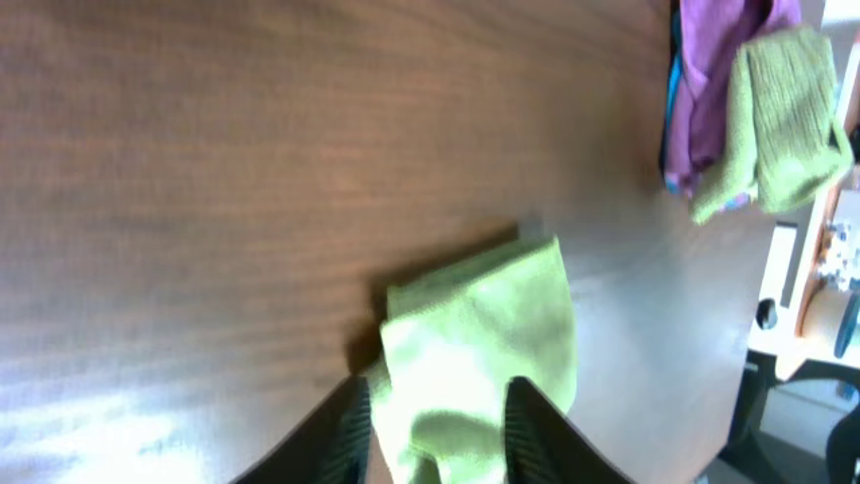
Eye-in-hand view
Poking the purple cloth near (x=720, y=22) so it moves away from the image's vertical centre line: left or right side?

Left.

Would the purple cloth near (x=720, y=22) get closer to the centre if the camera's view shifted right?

Yes.

